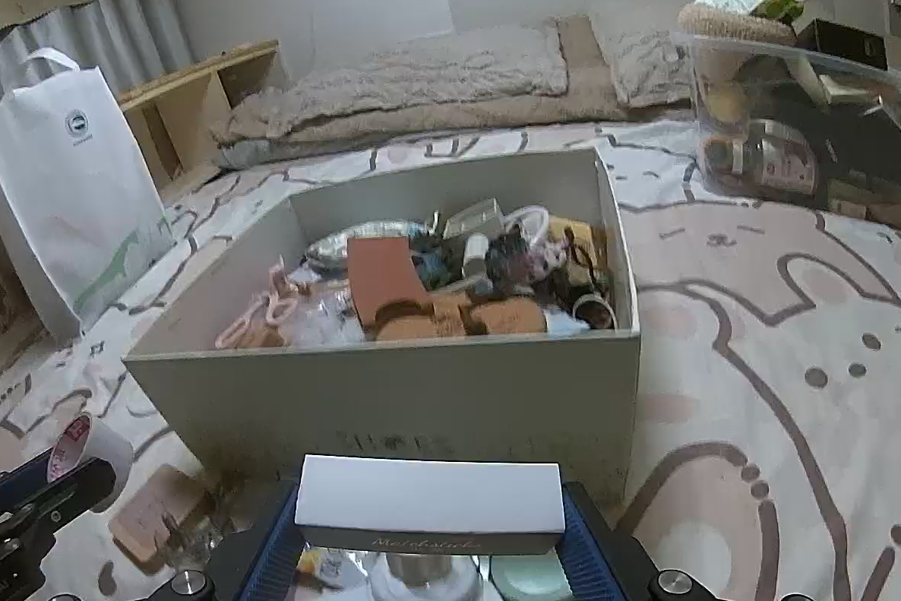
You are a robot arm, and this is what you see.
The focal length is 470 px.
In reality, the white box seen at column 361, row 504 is 2 cm wide.
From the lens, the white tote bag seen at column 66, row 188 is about 47 cm away.
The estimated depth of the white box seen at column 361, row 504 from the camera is 10 cm.
